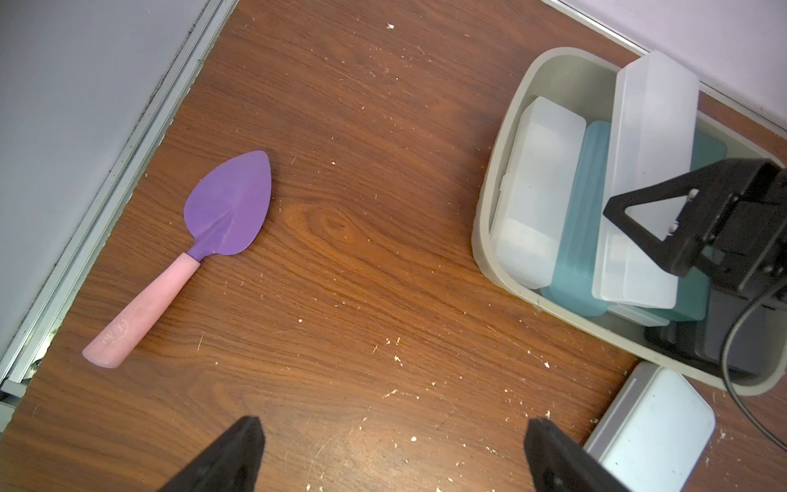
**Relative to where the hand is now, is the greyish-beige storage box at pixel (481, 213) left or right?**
right

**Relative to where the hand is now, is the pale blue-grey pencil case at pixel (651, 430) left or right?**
right

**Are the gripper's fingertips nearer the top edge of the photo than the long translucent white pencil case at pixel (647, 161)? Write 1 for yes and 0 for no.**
0

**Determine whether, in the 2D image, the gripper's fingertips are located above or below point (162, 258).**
below

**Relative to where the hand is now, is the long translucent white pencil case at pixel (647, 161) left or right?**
right

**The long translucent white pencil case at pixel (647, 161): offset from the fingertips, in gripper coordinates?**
206 mm to the right, 54 mm up and 171 mm forward

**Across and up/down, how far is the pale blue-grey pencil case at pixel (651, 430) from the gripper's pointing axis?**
266 mm to the right and 186 mm down

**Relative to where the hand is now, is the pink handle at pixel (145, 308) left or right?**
left

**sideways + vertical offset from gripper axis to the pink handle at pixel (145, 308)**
213 mm to the left and 53 mm down

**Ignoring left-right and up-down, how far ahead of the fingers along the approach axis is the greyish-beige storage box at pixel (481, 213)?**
181 mm

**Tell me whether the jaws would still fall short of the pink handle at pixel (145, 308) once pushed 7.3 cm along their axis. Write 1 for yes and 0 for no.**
1

